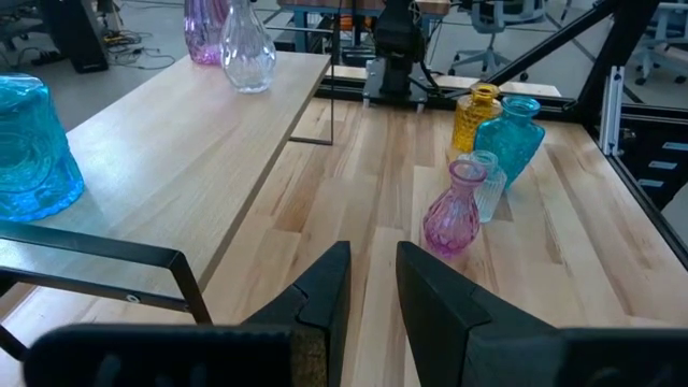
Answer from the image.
Operator: For a person standing where the camera is and facing the same way, which hand, left or right, is nearer to the tall pink vase at (209, 31)?
Robot: Left.
Operator: Suppose the camera were aimed squarely at the teal vase at (510, 135). Which way, right or left, should it pan to center the tall pink vase at (209, 31)?
Robot: Left.
